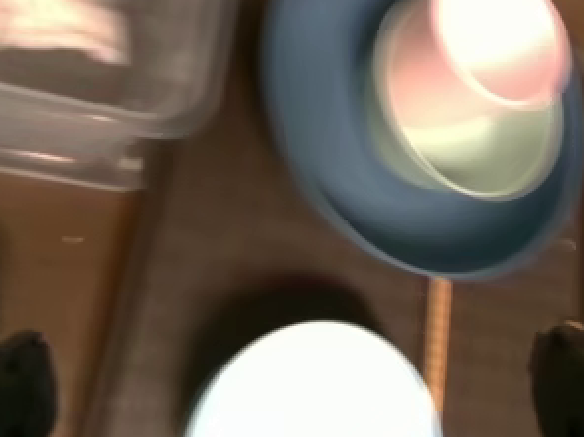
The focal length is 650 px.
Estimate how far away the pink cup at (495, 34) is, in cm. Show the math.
Physical size ≈ 8.6 cm
Endpoints: (397, 52), (562, 23)
Apparent size = √((562 − 397)² + (52 − 23)²) = 168 px
Distance from the camera = focal length × physical size ÷ apparent size = 650 × 8.6 ÷ 168 = 33.3 cm
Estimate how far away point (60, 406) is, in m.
0.277
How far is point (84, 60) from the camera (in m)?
0.299
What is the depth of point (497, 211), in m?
0.362
